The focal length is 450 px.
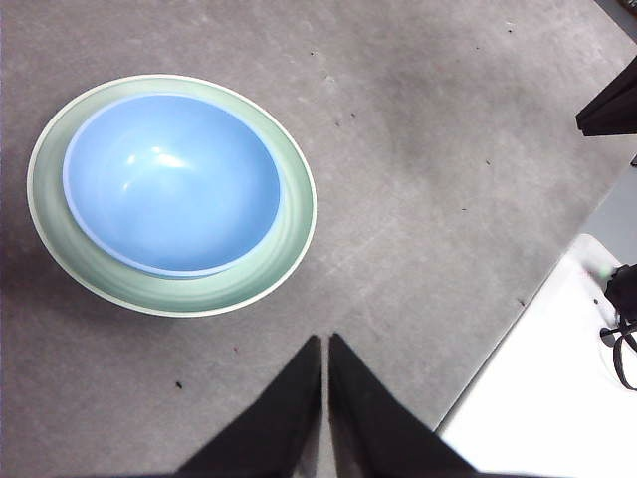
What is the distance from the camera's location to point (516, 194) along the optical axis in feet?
1.66

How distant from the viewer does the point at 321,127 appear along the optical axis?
17.24 inches

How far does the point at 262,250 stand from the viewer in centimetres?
33.4

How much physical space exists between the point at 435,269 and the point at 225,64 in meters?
0.28

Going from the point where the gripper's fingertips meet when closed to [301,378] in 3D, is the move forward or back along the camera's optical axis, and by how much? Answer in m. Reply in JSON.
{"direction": "back", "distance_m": 0.028}

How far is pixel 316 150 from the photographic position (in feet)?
1.39

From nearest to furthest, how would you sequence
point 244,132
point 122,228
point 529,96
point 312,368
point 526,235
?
point 312,368
point 122,228
point 244,132
point 526,235
point 529,96

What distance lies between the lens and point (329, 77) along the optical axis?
1.544ft

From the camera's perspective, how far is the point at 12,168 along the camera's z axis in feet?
1.04

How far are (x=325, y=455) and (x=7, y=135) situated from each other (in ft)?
1.05

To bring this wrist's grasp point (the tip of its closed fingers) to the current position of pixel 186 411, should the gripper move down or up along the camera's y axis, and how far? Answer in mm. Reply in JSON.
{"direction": "down", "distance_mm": 82}

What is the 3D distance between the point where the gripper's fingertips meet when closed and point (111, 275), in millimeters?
217

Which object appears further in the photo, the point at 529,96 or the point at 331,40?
the point at 529,96

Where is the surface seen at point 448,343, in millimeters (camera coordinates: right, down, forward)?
(106, 89, 391)

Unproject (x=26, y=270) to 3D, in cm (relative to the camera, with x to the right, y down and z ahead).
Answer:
(-19.4, 2.0, 29.4)

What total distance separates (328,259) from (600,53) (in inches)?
25.13

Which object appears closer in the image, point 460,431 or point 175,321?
point 175,321

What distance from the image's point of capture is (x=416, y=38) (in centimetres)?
55.6

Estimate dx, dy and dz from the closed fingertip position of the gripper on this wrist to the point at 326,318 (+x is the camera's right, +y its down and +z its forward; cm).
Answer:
(0.0, 3.3, 23.7)

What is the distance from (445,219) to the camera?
1.479 feet

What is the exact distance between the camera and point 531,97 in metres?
0.60

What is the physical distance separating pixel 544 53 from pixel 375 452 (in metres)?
0.73

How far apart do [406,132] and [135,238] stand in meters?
0.30

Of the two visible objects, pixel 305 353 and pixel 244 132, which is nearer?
pixel 305 353

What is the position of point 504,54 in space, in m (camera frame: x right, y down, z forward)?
(0.241, -0.251, 0.616)

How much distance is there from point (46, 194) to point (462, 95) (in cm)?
44.9

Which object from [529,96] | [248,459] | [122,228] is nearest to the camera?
[248,459]
